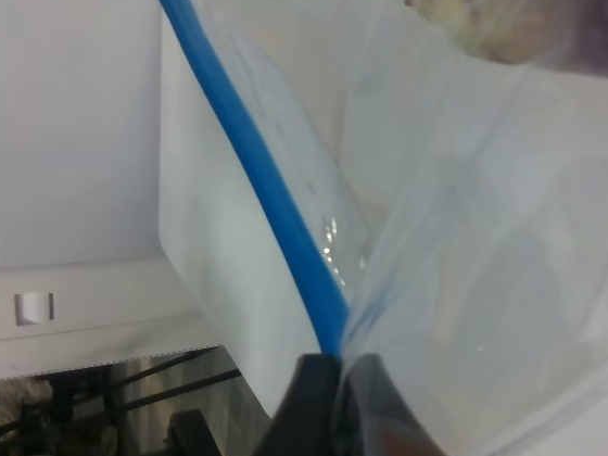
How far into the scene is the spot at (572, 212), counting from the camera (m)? 0.26 m
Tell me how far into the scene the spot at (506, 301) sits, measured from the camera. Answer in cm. 30 cm
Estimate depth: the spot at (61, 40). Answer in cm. 77 cm
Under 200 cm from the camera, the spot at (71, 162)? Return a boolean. true
